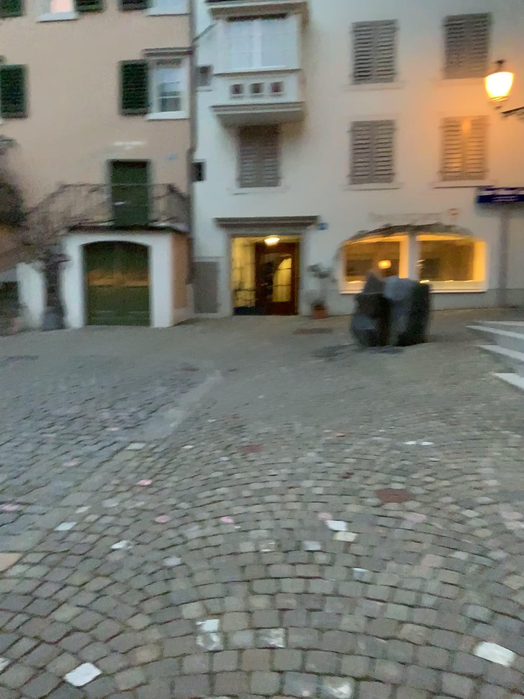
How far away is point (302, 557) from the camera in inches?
99.5

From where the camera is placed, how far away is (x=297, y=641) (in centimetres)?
198

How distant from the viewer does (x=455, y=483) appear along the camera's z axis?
330cm

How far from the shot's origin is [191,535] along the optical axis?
276 centimetres

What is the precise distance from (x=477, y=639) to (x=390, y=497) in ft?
3.92

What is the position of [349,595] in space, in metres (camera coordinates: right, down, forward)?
(0.34, 0.98, 2.23)

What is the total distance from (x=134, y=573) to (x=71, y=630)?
39cm

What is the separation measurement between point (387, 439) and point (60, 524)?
90.7 inches

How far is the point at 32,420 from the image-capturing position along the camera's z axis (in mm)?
4918

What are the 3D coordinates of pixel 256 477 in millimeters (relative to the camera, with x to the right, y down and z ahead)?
(-26, 826, 3521)

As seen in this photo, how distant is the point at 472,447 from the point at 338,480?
1078mm

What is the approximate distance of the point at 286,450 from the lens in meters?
4.03

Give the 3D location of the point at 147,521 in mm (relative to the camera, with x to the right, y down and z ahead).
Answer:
(-574, 908, 2930)

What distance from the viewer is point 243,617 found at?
2113 mm

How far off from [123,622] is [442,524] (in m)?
1.55

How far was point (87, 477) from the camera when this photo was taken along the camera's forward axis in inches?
142

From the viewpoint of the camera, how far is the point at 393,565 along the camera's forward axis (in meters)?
2.44
